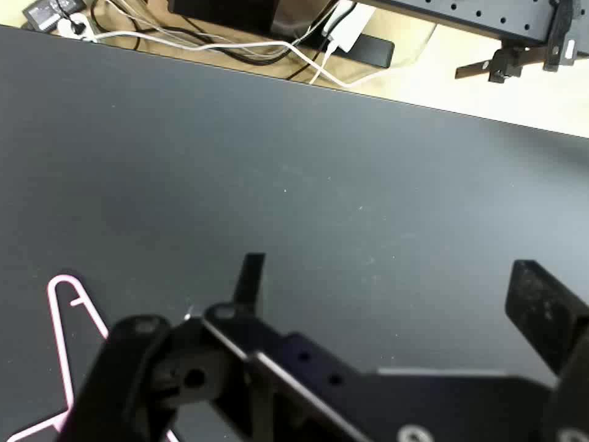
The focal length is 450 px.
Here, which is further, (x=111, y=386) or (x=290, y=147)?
(x=290, y=147)

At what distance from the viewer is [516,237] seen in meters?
0.598

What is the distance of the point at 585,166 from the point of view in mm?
583

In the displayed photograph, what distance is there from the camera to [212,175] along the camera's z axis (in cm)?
53.9

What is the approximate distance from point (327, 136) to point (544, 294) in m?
0.427

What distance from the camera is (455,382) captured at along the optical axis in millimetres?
94

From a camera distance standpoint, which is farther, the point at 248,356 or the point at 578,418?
the point at 248,356

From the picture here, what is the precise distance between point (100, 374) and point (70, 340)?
545 millimetres

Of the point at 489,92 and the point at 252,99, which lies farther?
the point at 489,92

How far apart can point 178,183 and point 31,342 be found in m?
0.271

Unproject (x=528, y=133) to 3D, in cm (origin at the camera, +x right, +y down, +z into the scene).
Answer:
(29.7, -11.1, 56.5)

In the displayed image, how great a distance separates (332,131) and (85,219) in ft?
1.018

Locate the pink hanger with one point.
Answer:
(61, 344)

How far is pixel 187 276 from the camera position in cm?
56.4

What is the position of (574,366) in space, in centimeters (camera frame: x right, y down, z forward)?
(5.6, 2.9, 8.9)

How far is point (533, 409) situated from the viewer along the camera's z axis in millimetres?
85

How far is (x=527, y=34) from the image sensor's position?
21.37 inches

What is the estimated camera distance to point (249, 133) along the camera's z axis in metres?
0.531
